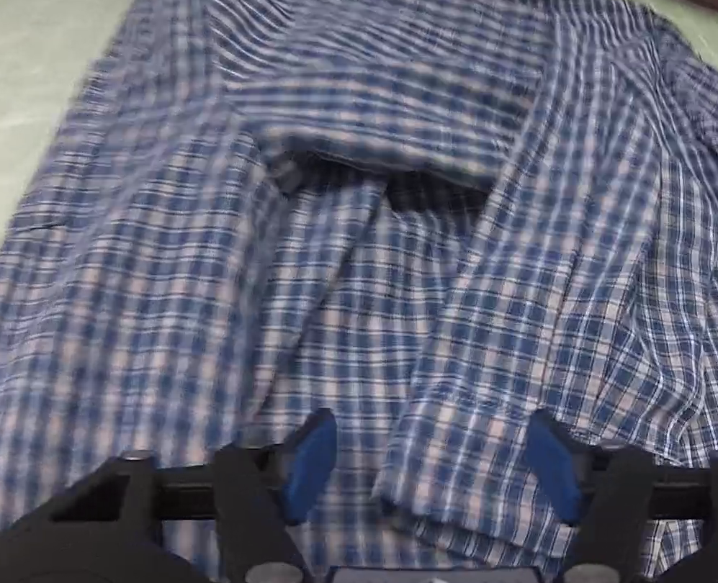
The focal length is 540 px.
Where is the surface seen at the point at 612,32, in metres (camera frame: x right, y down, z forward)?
(0.167, -0.179, 0.308)

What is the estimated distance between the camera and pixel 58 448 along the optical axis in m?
0.147

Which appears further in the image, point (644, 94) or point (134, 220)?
point (644, 94)

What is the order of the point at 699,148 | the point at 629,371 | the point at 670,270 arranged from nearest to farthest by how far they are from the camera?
the point at 629,371 < the point at 670,270 < the point at 699,148

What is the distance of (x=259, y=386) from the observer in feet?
0.544

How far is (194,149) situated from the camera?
19.0 centimetres

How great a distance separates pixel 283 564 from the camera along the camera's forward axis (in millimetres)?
64

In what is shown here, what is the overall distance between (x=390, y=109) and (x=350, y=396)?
0.109 meters

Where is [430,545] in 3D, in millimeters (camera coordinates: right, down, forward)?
(20, 79, 153)

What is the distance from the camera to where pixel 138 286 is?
0.170m

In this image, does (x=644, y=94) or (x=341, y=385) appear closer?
(x=341, y=385)

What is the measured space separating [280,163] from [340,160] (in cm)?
2.2

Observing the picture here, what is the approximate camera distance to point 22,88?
0.257 m

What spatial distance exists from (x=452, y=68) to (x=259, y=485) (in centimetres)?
19.0

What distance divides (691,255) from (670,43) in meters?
0.196

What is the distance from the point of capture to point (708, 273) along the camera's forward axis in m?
0.206

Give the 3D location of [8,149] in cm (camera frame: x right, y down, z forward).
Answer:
(-18.6, -7.3, 23.2)

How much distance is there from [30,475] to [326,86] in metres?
0.178

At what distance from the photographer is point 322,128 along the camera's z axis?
0.625ft

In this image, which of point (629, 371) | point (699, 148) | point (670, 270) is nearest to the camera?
point (629, 371)

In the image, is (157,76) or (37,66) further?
(37,66)

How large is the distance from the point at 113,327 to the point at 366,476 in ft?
0.312

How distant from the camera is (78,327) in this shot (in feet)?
0.550
